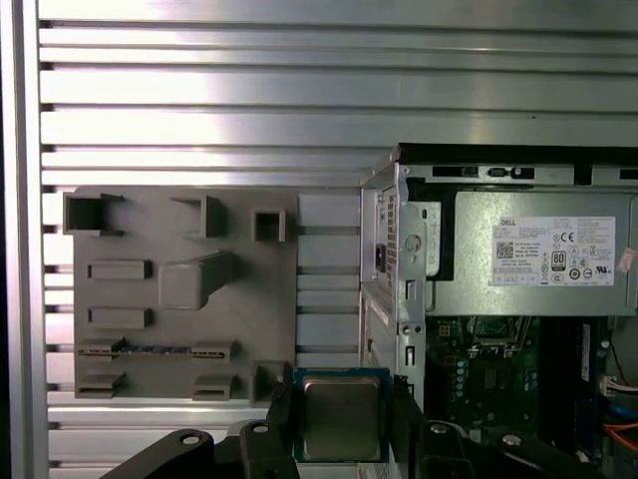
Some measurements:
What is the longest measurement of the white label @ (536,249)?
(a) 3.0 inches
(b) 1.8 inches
(a) 3.0 inches

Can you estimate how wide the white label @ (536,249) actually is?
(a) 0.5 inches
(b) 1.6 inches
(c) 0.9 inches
(b) 1.6 inches

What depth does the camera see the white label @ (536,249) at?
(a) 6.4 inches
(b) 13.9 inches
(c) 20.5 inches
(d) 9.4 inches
(d) 9.4 inches

